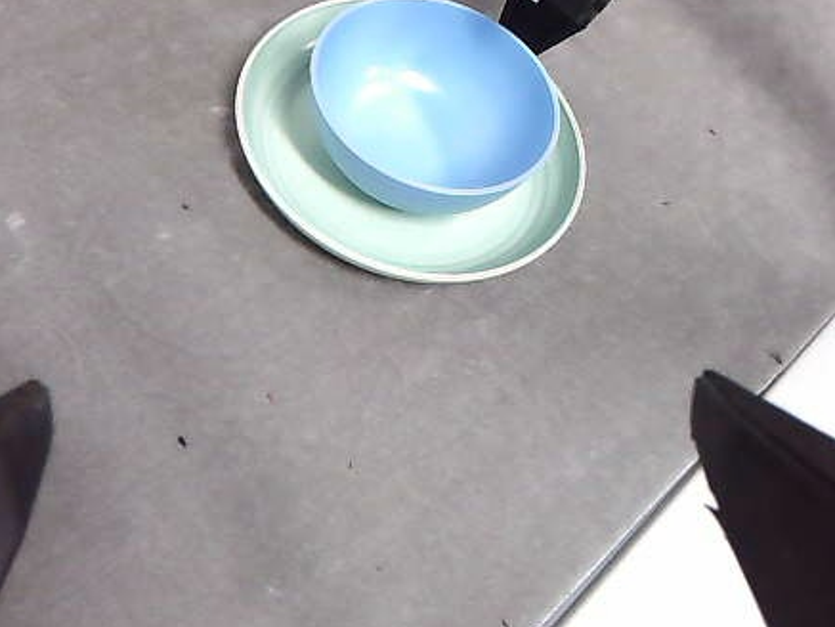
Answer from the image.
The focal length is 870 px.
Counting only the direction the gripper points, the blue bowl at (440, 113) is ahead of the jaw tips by 0.393 m.
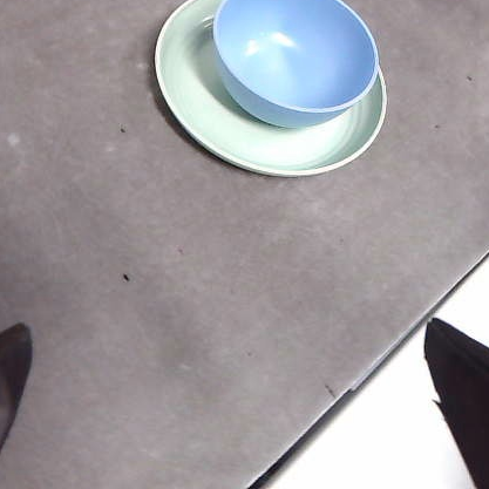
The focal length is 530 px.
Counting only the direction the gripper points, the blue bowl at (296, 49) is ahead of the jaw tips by 0.395 m.
